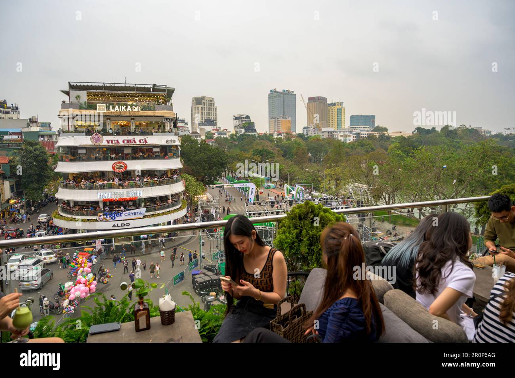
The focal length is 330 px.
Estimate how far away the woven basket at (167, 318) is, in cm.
202.1
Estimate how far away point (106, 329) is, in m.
1.96
